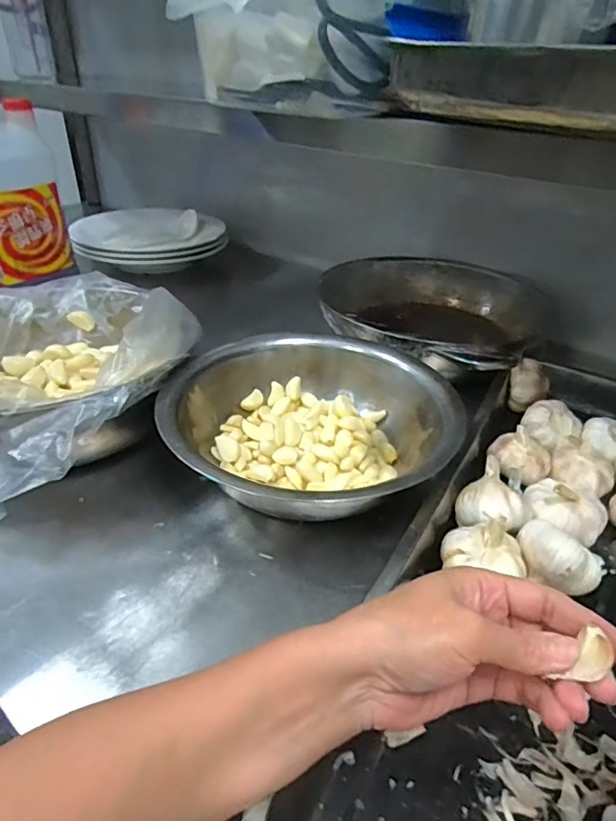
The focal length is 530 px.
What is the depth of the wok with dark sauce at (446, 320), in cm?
72.6
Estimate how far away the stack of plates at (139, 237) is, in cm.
106.0
